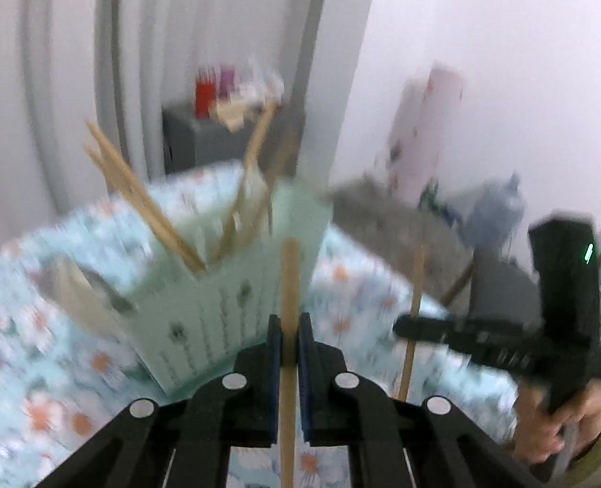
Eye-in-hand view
Query: What distance separates the surface at (524, 174) from the camera? Report lengths in mm.
Result: Around 1155 millimetres
Query: Need depth of the pale green perforated utensil holder at pixel (236, 266) from the camera. Report lengths in mm.
Result: Around 176 millimetres
Query: Give me the range from the camera to the grey cabinet at pixel (226, 137). Report lengths in mm.
Result: Around 994 millimetres
